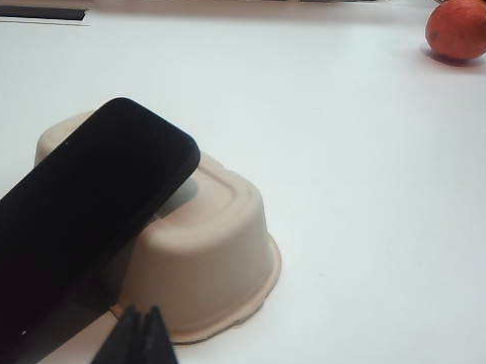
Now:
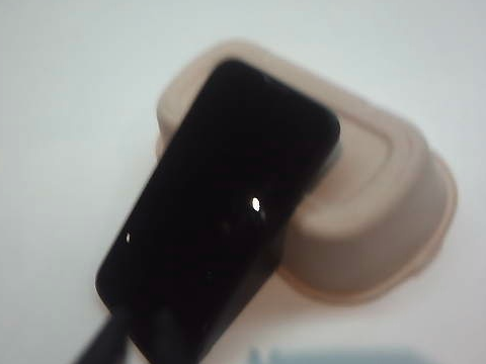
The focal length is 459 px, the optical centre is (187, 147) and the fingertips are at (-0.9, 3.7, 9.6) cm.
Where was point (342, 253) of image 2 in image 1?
[180, 273]
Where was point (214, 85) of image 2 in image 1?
[100, 114]
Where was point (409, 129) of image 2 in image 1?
[250, 185]
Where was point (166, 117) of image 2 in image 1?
[46, 144]
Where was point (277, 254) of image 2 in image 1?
[116, 290]
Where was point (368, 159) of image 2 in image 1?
[215, 200]
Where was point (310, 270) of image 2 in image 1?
[145, 296]
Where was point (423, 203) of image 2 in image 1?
[253, 251]
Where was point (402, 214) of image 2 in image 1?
[235, 249]
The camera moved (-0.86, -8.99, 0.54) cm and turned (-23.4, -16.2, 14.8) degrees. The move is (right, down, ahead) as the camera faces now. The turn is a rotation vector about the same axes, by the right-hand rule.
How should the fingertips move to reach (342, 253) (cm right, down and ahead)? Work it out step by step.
Match in image 1: (180, 273)
Lens distortion: small
Corrected for the turn = (180, 273) rotated by (23.4, 16.2, -14.8) degrees = (320, 64)
Shift in y = 64 - 253 = -189 px
Pixels from centre = 64 - 147 = -83 px
Depth = (focal length × move down - pixels from centre × move ahead) / shift = (459 × (-8.99) - (-83) × 0.54) / (-189) = (-4126.41 - (-44.82)) / (-189) = -4081.59 / (-189) = 21.6 cm
Right of the camera = (x - centre x) × depth / focal length = (342 - 187) × 21.6 / 459 = 7.3 cm
Down from the camera = (y - centre y) × depth / focal length = (253 - 147) × 21.6 / 459 = 5.0 cm
Offset = (right, down, depth) - fingertips = (7.3, 5.0, 21.6) - (-0.9, 3.7, 9.6) = (8.2, 1.3, 12.0) cm
Between the fingers? no
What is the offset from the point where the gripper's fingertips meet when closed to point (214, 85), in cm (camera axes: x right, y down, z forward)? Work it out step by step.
Match in image 1: (100, 114)
Lens distortion: small
Corrected for the turn = (100, 114) rotated by (23.4, 16.2, -14.8) degrees = (197, -79)
Shift in y = -79 - 85 = -164 px
Pixels from centre = -79 - 147 = -226 px
Depth = (focal length × move down - pixels from centre × move ahead) / shift = (459 × (-8.99) - (-226) × 0.54) / (-164) = (-4126.41 - (-122.04)) / (-164) = -4004.37 / (-164) = 24.4 cm
Right of the camera = (x - centre x) × depth / focal length = (214 - 187) × 24.4 / 459 = 1.4 cm
Down from the camera = (y - centre y) × depth / focal length = (85 - 147) × 24.4 / 459 = -3.3 cm
Offset = (right, down, depth) - fingertips = (1.4, -3.3, 24.4) - (-0.9, 3.7, 9.6) = (2.3, -7.0, 14.8) cm
Between the fingers? no
